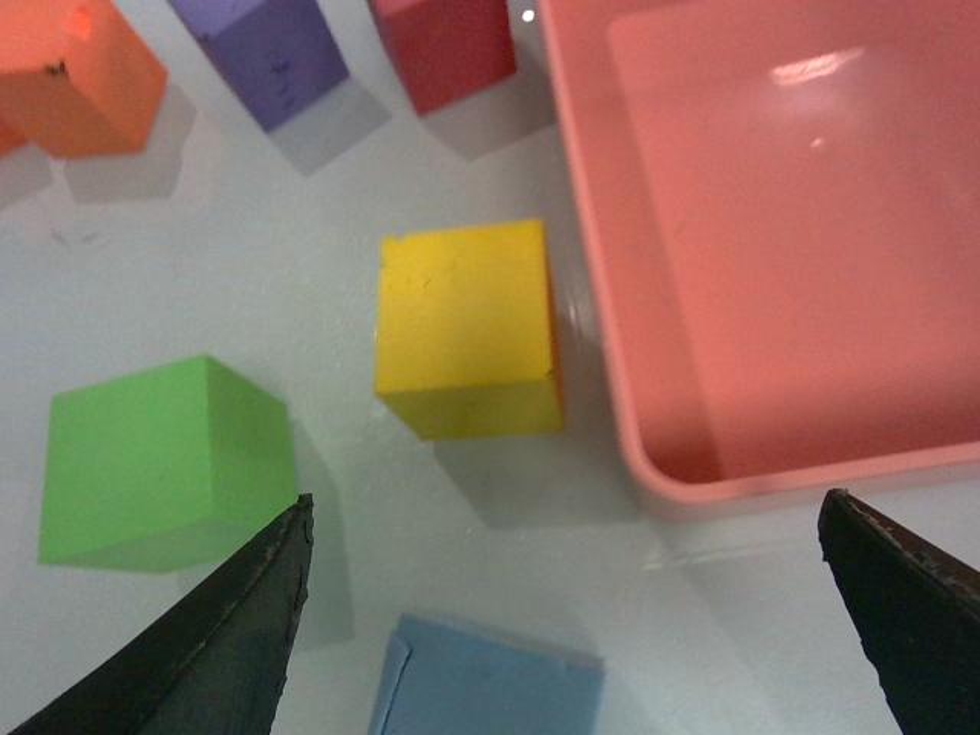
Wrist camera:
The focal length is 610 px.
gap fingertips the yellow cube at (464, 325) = 115 millimetres
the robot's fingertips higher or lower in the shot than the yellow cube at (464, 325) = lower
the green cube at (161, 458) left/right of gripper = left
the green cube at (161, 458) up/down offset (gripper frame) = down by 57 millimetres
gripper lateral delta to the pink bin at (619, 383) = right by 23 millimetres
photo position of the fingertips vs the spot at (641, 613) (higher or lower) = higher
